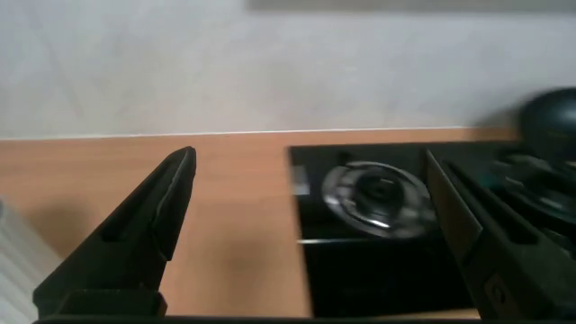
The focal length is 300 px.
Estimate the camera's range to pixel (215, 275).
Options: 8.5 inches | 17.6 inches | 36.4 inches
17.6 inches
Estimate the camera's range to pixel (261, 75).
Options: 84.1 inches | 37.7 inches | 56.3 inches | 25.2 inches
25.2 inches
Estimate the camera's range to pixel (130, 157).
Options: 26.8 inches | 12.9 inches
26.8 inches
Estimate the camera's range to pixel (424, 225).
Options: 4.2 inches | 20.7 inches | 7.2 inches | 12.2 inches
20.7 inches
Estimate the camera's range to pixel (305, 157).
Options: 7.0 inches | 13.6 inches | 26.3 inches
26.3 inches
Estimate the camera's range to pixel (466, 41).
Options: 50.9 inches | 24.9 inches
24.9 inches
